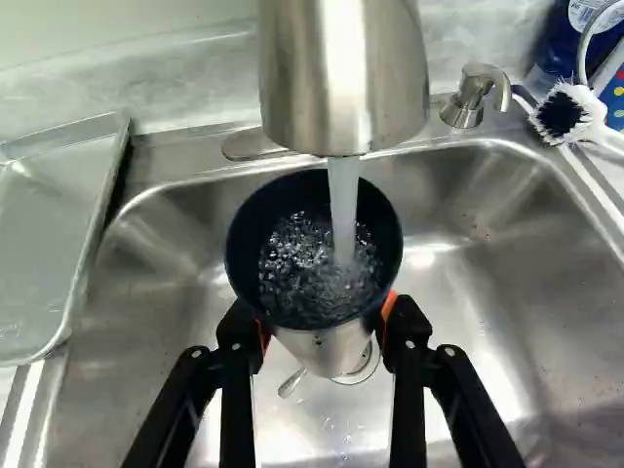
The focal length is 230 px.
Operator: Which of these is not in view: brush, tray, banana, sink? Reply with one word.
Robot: Banana
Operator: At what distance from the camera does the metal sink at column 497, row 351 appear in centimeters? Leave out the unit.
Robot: 33.6
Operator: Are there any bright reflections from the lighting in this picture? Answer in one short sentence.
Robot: Yes, bright reflections show on the shiny metal surfaces.
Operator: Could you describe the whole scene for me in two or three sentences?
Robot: A black two-fingered gripper holds a metal cup with a dark interior under a running faucet, above a stainless steel sink. A metal tray lies to the left of the sink. A soap dispenser and a scrub brush with white and dark bristles are at the back and right.
